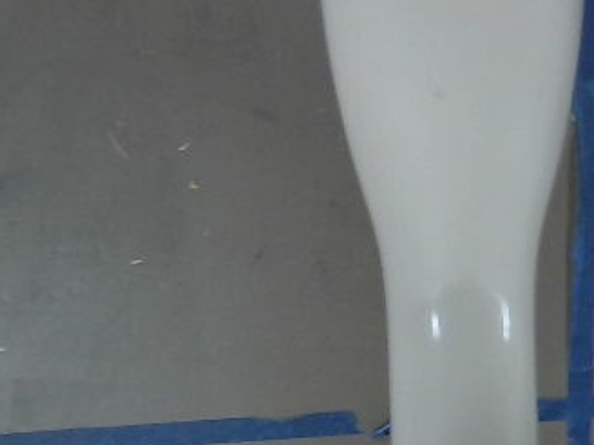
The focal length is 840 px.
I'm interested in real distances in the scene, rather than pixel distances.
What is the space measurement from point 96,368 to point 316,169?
10.8 cm

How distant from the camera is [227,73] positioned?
0.936 feet

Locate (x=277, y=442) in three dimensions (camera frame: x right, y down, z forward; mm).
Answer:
(-7, 82, 311)

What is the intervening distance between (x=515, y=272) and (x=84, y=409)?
0.759 ft

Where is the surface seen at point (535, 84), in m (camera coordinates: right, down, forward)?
(0.033, -0.019, 0.117)

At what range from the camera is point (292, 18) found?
280 mm

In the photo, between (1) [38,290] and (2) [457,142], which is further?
(1) [38,290]

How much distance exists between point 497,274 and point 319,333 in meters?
0.187

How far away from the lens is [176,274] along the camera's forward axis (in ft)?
0.987

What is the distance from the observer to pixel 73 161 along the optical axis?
296mm

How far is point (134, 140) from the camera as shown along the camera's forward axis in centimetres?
29.2

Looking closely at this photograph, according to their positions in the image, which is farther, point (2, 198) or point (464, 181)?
point (2, 198)

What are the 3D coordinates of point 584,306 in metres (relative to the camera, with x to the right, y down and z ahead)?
(0.103, 0.030, 0.291)

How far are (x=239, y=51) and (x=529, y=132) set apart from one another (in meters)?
0.178

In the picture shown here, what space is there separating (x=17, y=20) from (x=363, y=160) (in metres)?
0.195

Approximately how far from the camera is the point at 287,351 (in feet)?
0.995

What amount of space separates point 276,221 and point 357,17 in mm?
177

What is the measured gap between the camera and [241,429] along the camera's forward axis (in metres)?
0.311

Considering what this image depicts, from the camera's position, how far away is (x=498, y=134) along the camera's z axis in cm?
11.6

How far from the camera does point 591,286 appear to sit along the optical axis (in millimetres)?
289

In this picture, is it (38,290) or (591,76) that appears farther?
(38,290)

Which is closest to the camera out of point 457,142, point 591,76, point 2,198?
point 457,142

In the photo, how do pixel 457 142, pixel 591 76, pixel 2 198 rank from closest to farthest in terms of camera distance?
pixel 457 142 → pixel 591 76 → pixel 2 198
